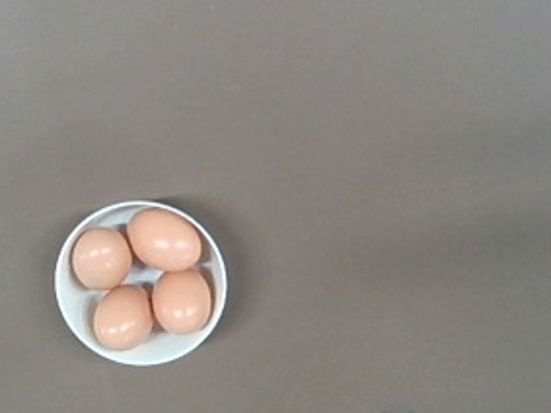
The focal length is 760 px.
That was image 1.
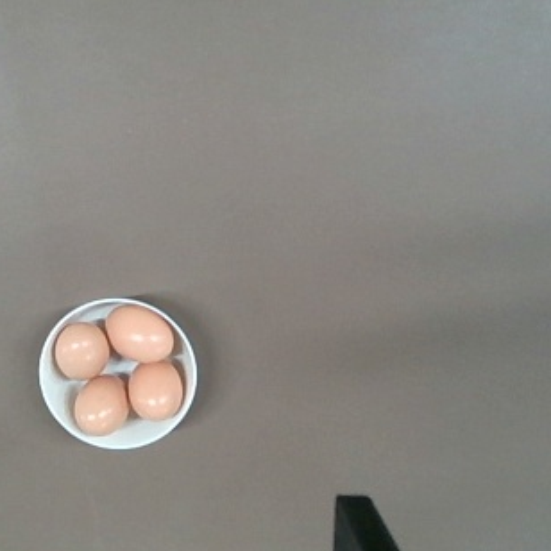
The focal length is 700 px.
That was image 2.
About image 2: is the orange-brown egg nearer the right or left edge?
left
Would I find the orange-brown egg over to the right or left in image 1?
left
